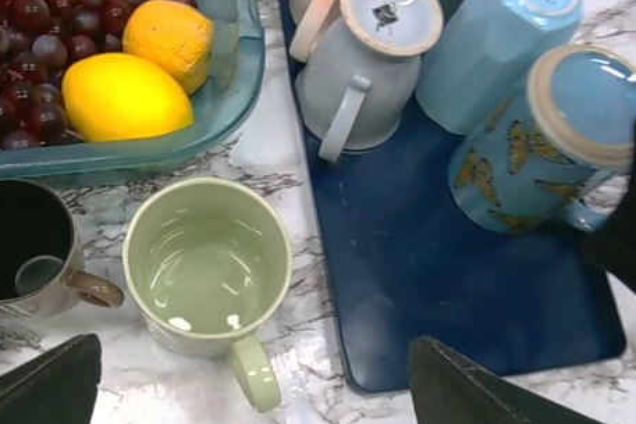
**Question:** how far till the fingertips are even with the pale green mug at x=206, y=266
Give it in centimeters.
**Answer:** About 16.3 centimeters along the axis.

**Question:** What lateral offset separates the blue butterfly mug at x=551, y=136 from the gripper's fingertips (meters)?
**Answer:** Best guess: 0.163 meters to the right.

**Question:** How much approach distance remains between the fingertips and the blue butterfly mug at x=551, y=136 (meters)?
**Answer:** Still 0.179 meters.

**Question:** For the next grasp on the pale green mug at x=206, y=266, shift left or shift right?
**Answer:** Left, that's it.

